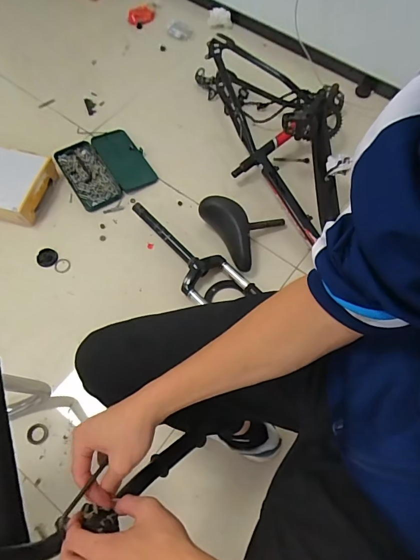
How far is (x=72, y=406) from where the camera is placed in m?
0.877

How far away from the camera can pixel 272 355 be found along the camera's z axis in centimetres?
36.8

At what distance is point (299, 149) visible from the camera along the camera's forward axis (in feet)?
4.175

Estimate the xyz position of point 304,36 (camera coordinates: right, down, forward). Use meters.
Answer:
(0.350, -0.906, 1.411)

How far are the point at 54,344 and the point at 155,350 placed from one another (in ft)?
1.914

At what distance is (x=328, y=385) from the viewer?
440mm

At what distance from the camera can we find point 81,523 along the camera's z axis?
15.04 inches

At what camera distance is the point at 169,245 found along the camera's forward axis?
1.027 m

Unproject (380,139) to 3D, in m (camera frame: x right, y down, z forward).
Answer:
(0.125, -0.103, 0.279)

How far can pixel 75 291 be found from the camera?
100.7 cm

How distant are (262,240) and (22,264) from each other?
2.178 feet

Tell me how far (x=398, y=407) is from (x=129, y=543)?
26.5 cm

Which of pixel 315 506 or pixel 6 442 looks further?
pixel 6 442

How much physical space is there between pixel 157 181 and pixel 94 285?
37.4 centimetres

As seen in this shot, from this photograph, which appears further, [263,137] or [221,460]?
[263,137]

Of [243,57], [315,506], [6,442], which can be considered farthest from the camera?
[243,57]

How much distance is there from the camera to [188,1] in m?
1.443

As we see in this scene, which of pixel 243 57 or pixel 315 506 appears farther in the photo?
pixel 243 57

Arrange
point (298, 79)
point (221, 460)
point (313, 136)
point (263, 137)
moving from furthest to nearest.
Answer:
point (298, 79)
point (263, 137)
point (313, 136)
point (221, 460)

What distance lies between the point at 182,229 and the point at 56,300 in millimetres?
392

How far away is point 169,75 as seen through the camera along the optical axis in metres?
1.305

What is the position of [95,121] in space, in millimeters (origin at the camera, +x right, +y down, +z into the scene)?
(-375, -519, 1241)

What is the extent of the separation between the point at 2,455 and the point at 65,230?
73.7 cm
